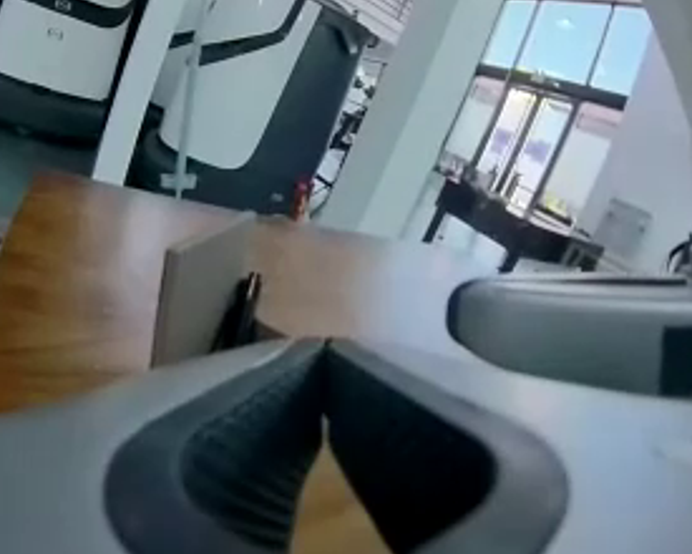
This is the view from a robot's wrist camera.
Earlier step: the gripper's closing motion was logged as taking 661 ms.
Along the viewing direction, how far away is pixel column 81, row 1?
About 0.992 m from the camera.
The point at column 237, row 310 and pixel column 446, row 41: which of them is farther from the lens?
Pixel column 446, row 41 is more distant.
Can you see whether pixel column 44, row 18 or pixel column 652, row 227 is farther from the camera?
Pixel column 652, row 227 is more distant.
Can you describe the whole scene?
The view is tilted, with a gripper in the foreground over a wooden table holding a thin upright panel and a slim dark object. A rounded grey object is at the right. Behind are large white and black machines, pale pillars, a dark table and tall glass doors and windows letting in daylight.
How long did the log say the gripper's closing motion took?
661 ms
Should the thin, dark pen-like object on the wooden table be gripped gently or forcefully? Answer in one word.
Gently
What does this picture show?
A gripper's dark fingers are close to a wooden table that has an upright grey panel and a slim dark object on it, in a bright room with large windows.
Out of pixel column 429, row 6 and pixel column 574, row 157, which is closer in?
Should be pixel column 429, row 6.
